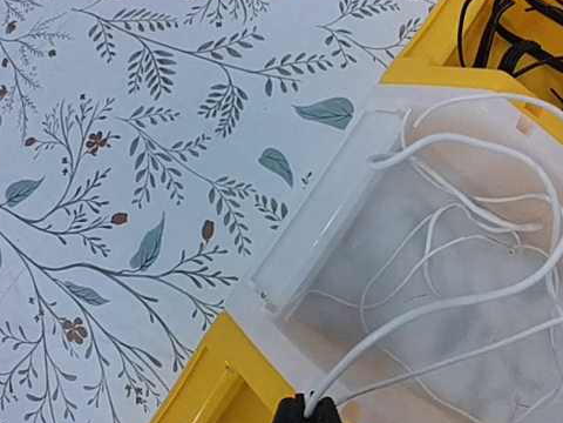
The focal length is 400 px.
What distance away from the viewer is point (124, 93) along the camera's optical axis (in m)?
0.21

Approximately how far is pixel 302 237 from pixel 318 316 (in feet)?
0.17

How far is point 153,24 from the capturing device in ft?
0.72

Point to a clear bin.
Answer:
(300, 246)

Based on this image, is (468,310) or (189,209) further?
(189,209)

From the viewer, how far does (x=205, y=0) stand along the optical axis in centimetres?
22.0

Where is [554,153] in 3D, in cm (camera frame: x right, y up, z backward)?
(9.7, 2.1, -11.8)

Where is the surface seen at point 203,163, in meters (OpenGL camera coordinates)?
(-0.041, 0.025, -0.205)

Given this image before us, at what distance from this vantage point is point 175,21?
0.717ft

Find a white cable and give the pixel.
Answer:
(424, 310)

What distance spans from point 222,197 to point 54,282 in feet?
0.36

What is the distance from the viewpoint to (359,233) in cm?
19.3

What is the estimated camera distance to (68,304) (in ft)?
0.65

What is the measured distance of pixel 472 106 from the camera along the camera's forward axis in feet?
0.42

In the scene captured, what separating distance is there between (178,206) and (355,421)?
137 millimetres

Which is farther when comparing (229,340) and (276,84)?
(276,84)

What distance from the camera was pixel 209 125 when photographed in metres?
0.21

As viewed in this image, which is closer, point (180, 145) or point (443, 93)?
point (443, 93)

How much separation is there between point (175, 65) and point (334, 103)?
0.307ft
